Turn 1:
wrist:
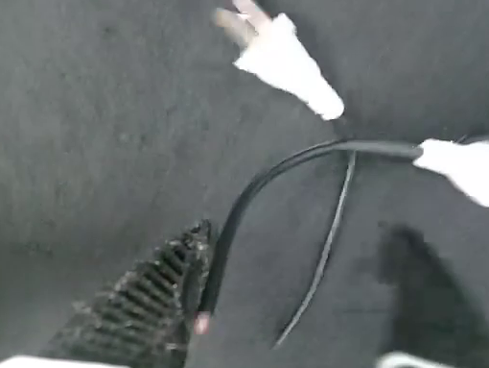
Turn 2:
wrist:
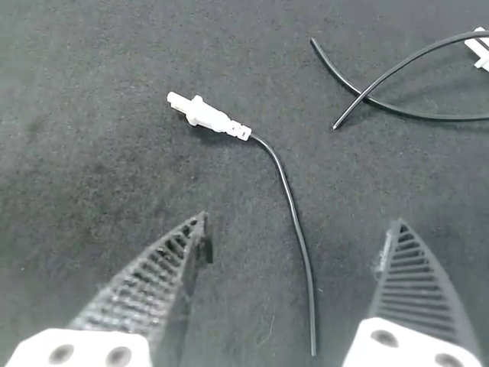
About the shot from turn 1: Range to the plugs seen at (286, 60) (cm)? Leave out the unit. 14.6
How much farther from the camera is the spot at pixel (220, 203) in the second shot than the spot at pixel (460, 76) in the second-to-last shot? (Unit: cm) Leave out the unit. 3.5
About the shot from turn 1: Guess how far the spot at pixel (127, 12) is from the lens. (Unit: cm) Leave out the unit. 15.9
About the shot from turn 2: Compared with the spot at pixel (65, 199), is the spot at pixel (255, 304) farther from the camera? No
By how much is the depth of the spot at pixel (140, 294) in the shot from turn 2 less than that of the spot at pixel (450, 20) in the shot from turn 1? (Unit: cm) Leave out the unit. 6.6
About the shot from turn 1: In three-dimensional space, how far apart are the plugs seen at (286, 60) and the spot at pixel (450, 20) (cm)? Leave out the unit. 6.4
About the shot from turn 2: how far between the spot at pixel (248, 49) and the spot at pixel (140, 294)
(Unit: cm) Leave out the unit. 20.0
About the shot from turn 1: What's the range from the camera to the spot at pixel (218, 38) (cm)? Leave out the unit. 16.2
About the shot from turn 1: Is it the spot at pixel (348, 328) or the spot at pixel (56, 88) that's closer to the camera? spot at pixel (56, 88)
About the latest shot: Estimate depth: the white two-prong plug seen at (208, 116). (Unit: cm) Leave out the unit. 20.5
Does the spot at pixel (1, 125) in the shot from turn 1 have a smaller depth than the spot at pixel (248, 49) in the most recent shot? Yes
